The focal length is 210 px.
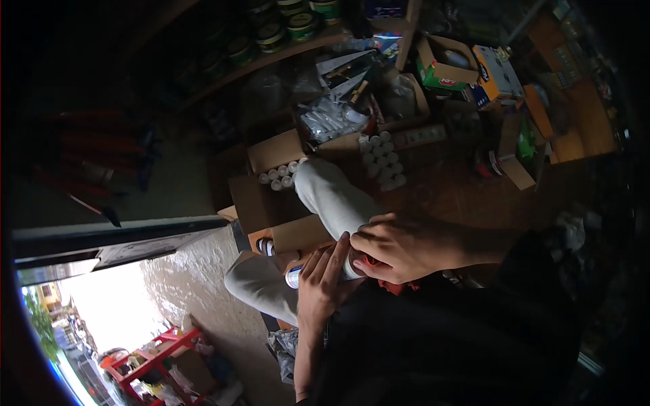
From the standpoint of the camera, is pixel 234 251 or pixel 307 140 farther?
pixel 234 251

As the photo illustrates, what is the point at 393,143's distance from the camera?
885 mm

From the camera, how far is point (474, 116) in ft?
2.687

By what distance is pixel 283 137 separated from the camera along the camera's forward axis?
83.9cm

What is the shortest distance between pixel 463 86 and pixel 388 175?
0.617m

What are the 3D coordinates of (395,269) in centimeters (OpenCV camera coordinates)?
(7.9, 7.4, 23.2)

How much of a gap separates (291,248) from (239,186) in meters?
0.338

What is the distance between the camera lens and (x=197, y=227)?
0.874 meters

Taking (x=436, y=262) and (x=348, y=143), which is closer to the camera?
(x=436, y=262)

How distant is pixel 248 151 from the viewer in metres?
0.853

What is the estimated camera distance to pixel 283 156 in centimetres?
85.6

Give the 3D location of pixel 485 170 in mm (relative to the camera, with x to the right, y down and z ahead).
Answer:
(814, -192, 840)

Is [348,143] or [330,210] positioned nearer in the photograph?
[330,210]

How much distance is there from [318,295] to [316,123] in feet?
2.349

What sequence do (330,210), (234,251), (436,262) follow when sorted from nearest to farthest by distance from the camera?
(436,262) → (330,210) → (234,251)

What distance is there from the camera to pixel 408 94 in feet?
2.772

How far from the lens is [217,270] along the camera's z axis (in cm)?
116.7

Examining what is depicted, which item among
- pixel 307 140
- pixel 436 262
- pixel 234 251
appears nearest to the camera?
pixel 436 262

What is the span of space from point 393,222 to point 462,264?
0.104m

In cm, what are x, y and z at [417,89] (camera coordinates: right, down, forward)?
(41.7, -55.0, 79.9)

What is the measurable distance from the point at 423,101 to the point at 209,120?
0.946m

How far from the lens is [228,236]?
3.799 feet

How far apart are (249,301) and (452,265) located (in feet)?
1.865
